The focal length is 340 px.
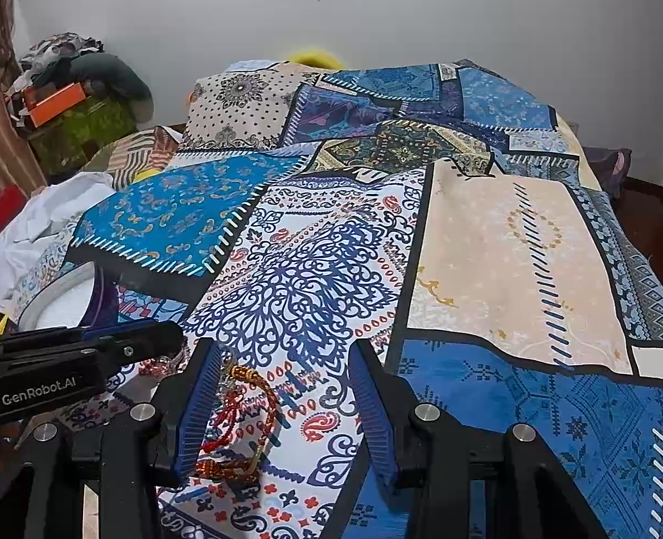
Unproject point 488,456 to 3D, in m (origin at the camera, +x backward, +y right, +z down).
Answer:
(-0.068, 0.041, 0.045)

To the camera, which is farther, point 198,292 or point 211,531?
point 198,292

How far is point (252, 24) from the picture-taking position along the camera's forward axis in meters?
1.157

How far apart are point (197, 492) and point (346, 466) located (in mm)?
62

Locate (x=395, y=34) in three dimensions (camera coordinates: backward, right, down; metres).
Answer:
(-1.130, 0.305, -0.955)

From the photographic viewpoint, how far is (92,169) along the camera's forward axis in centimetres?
92.9

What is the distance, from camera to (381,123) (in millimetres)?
470

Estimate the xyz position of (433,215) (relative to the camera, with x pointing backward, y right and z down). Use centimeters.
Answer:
(-24.5, 7.8, -4.0)

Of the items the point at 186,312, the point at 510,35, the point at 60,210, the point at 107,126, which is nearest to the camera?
the point at 186,312

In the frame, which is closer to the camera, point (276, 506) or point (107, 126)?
point (276, 506)

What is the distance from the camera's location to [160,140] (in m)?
0.931

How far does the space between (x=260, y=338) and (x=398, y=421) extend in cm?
11.2

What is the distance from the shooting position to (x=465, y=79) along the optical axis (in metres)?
0.621

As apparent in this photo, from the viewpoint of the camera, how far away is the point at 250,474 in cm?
11.4

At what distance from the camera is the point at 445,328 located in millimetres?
170

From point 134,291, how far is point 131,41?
169.5 cm

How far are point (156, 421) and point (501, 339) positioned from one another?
171 millimetres

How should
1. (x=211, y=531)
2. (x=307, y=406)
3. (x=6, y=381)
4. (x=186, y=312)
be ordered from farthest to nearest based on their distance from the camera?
(x=186, y=312), (x=307, y=406), (x=211, y=531), (x=6, y=381)

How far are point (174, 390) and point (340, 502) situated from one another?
74mm

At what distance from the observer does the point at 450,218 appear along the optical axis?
0.812 ft

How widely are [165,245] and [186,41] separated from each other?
147.1 cm

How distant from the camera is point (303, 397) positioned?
150 millimetres

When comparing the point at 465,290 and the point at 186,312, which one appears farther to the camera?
the point at 186,312
